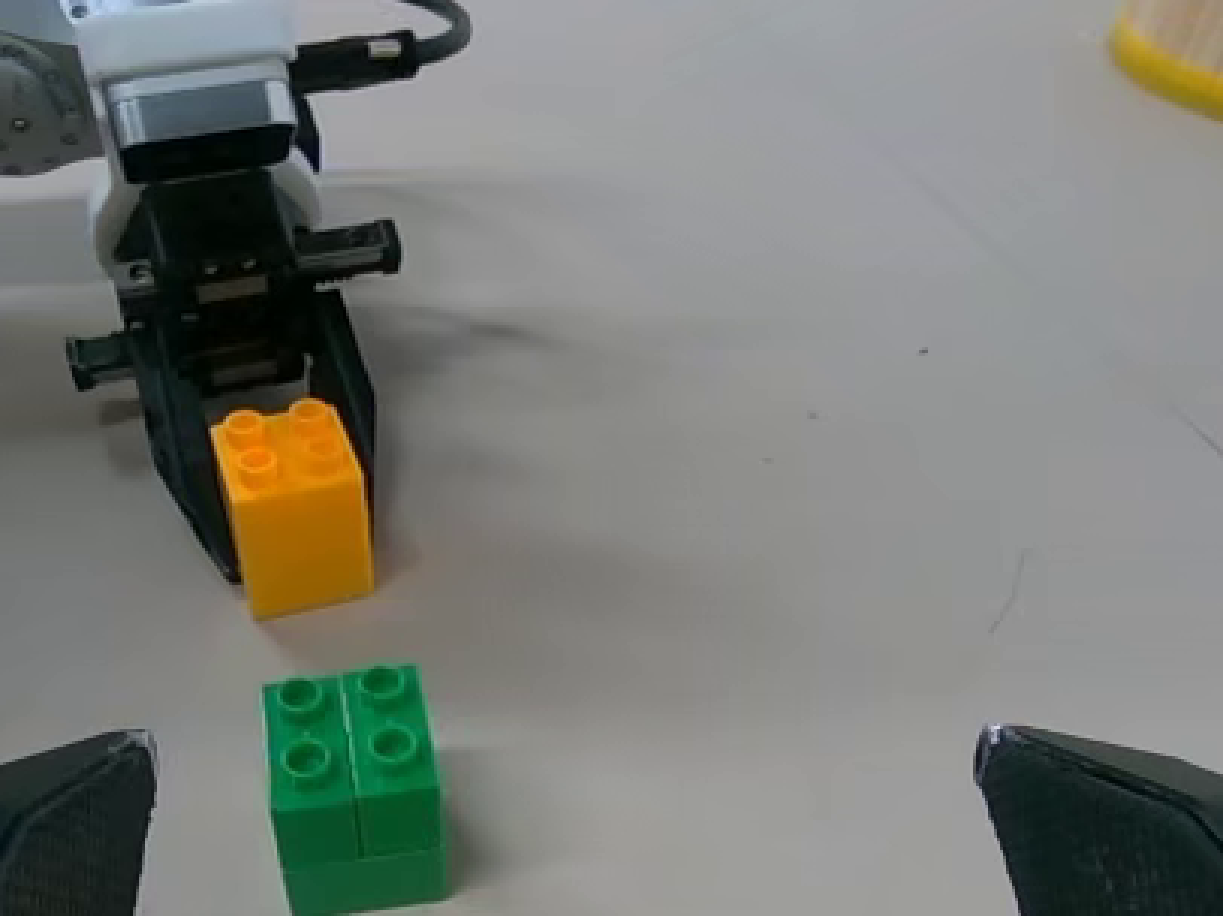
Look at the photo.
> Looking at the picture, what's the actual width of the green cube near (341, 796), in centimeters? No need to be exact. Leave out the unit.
3
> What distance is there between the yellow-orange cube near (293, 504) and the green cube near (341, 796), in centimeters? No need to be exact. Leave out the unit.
8
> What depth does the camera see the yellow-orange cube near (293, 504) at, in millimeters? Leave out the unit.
272
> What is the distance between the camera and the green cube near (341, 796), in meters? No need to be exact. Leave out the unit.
0.21
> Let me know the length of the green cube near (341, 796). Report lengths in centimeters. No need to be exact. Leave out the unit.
5
